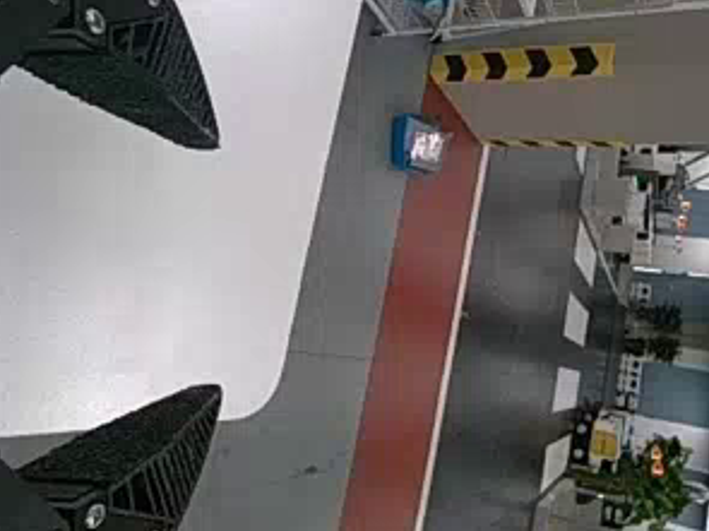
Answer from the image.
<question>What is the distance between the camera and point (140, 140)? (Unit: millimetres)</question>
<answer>Point (140, 140) sits about 318 millimetres away.</answer>
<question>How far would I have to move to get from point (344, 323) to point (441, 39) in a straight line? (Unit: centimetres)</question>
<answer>That's roughly 136.5 centimetres.</answer>
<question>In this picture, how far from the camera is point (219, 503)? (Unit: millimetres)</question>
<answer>That's 1582 millimetres.</answer>
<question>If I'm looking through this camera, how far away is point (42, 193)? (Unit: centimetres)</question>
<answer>Roughly 27.8 centimetres.</answer>
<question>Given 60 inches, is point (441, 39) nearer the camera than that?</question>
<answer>no</answer>
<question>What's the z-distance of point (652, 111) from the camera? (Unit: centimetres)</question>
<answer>It's roughly 219.3 centimetres from the lens.</answer>
